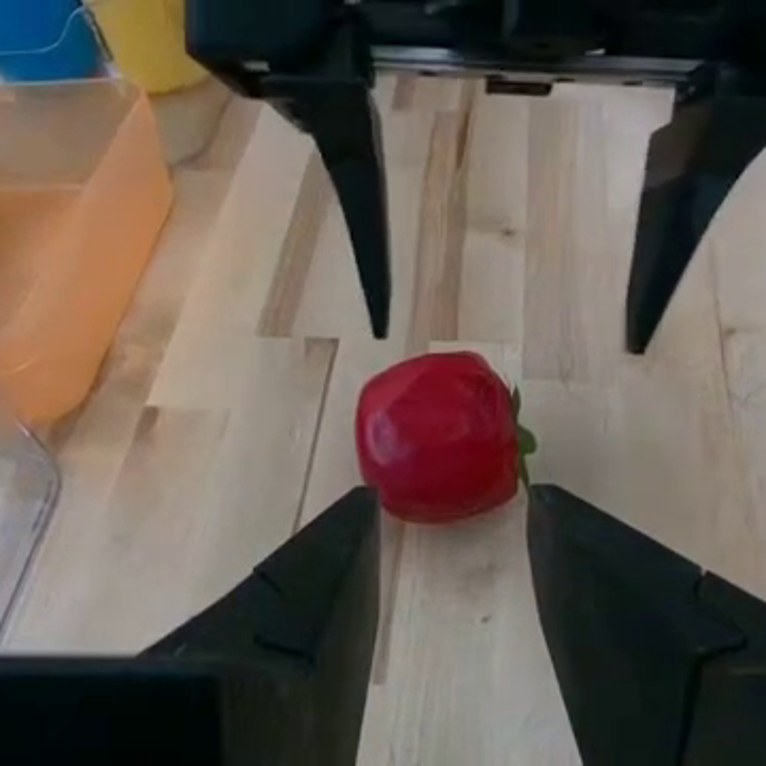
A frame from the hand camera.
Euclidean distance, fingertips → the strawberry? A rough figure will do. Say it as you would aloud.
twelve centimetres
